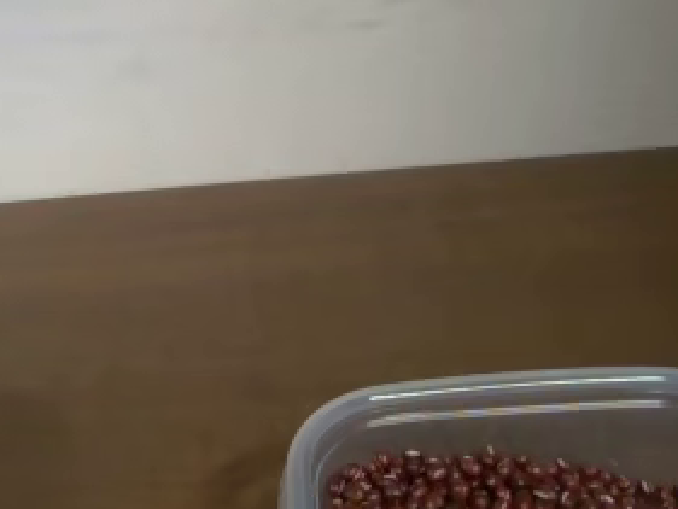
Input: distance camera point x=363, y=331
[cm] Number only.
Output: 44.0
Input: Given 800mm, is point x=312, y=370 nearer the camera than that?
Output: Yes
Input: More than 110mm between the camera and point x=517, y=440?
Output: Yes
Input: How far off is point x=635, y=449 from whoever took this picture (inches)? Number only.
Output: 11.2
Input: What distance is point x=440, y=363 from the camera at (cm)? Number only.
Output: 41.5
